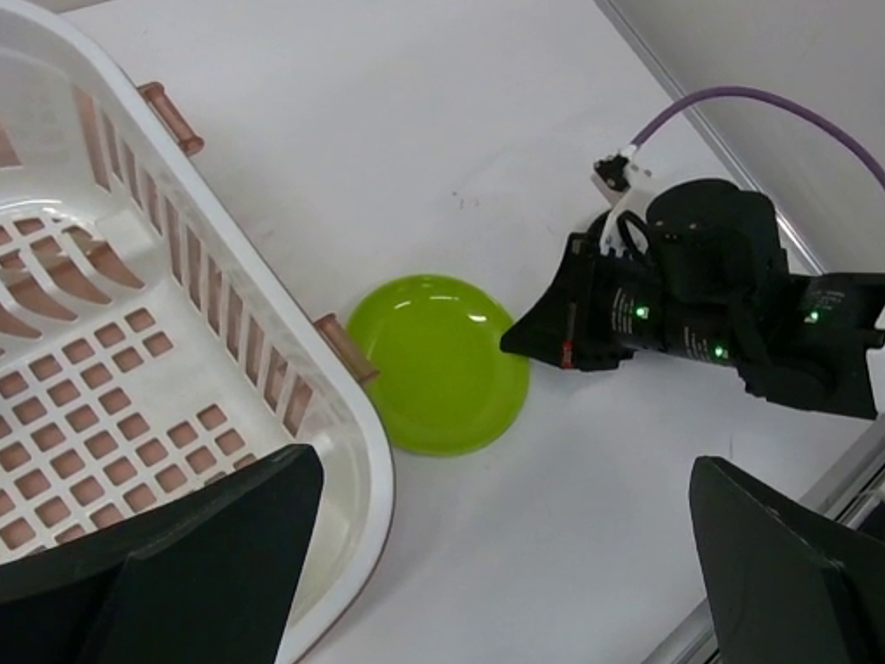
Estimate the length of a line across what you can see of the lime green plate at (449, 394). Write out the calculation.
Physical size ≈ 15.1 cm
Opposite edges: (411, 277), (473, 449)
Size in pixels = sqrt((473 - 411)^2 + (449 - 277)^2) = 183 px
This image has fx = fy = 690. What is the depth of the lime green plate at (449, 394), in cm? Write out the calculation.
Distance from the camera = focal length * physical size / size in pixels = 690 * 15.1 / 183 = 56.9 cm
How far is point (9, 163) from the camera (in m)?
0.459
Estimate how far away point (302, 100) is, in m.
0.592
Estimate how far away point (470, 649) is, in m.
0.496
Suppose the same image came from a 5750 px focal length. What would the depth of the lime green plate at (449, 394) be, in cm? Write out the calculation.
Distance from the camera = focal length * physical size / size in pixels = 5750 * 15.1 / 183 = 474.5 cm
